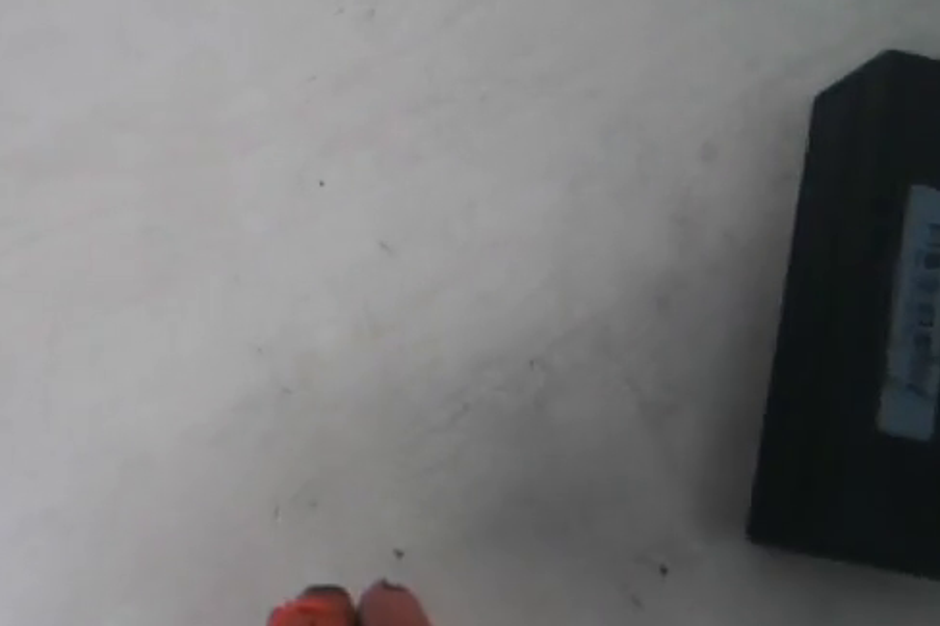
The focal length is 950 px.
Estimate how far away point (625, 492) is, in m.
0.169
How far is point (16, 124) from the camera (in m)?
0.164
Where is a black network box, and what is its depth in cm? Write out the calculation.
Location: (861, 463)
Opposite edges: (858, 72), (858, 561)
Apparent size = 561 - 72 = 489 px
Physical size ≈ 7.9 cm
Distance from the camera = focal length · physical size / apparent size = 950 · 7.9 / 489 = 15.3 cm
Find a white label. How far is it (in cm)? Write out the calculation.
Location: (935, 212)
Opposite edges: (904, 437), (937, 191)
Apparent size = √((937 - 904)² + (437 - 191)²) = 248 px
Physical size ≈ 3.8 cm
Distance from the camera = focal length · physical size / apparent size = 950 · 3.8 / 248 = 14.6 cm
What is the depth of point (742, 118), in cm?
17.3
